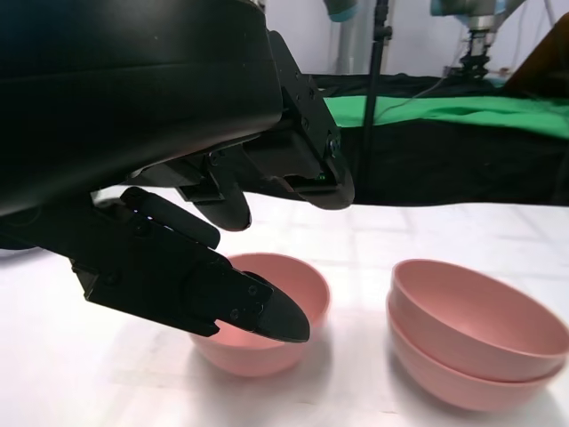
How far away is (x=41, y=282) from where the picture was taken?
375mm

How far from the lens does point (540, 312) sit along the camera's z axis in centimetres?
26.0

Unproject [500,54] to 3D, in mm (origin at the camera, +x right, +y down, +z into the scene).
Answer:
(873, -656, 1439)

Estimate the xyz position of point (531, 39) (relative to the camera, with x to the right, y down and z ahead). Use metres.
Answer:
(0.982, -0.708, 1.416)

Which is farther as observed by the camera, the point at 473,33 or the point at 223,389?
the point at 473,33

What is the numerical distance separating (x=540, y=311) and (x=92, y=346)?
1.172ft

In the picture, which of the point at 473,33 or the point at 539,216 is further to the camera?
the point at 473,33

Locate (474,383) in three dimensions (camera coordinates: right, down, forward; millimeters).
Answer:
(109, 100, 205)

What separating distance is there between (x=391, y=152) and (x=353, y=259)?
1.499 ft

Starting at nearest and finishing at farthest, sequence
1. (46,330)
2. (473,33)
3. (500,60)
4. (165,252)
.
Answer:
(165,252)
(46,330)
(473,33)
(500,60)

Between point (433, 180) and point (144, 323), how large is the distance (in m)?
0.71

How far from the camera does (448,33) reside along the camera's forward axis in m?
1.66

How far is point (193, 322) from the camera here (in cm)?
10.3

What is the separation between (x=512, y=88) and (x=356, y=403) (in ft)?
3.82

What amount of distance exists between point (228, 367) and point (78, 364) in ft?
0.45

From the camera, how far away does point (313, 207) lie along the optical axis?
55.3 centimetres

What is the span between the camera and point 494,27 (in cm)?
117.0

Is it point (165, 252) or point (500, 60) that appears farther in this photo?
point (500, 60)

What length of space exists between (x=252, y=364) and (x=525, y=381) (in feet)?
0.54

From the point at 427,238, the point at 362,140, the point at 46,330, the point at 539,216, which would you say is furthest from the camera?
the point at 362,140

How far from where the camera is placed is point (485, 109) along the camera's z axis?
78.7cm

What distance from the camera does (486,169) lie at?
79.8 cm

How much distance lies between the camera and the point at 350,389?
0.854 feet
